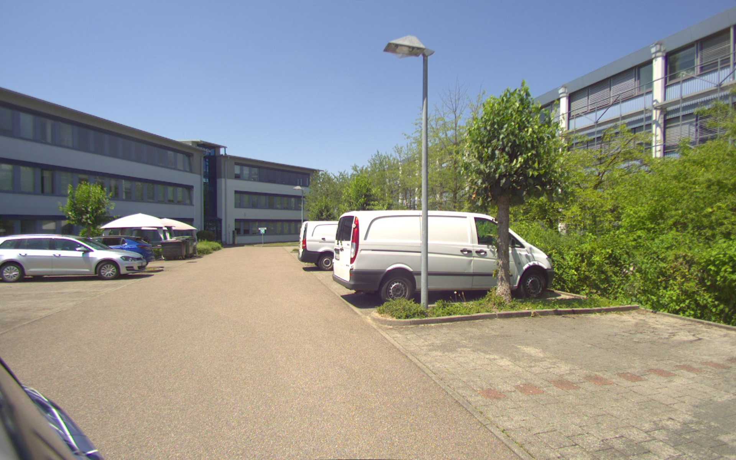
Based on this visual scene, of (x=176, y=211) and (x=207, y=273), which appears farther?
(x=176, y=211)

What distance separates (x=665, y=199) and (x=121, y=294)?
13559 millimetres

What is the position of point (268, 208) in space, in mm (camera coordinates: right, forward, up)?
(-11868, 48121, 2436)

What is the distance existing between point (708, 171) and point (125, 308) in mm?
11732

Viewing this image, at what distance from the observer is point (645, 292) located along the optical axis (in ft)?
24.0

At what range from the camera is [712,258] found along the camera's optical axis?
614 centimetres

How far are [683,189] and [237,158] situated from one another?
137 feet

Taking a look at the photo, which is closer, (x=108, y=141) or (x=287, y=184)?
(x=108, y=141)

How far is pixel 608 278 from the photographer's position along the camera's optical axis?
26.7 feet

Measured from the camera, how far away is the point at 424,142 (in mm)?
6392

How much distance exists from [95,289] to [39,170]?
19233 millimetres

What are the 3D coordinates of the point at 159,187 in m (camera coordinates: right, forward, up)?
(-18.25, 34.39, 3.59)

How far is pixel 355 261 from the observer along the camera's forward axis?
7.18 m

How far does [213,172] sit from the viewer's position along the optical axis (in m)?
42.9

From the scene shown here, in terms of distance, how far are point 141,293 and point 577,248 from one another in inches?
424

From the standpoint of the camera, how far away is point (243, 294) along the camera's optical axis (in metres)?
9.44

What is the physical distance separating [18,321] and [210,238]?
32064 millimetres

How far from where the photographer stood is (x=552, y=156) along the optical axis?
6.40 metres

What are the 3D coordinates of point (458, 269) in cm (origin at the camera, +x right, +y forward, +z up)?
(194, 771, -80)

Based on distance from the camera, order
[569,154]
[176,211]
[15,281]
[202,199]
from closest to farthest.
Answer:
[569,154]
[15,281]
[176,211]
[202,199]

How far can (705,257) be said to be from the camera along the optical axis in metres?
6.30

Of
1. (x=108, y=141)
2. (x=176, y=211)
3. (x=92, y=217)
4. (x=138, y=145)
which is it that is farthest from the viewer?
(x=176, y=211)

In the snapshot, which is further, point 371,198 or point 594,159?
point 371,198
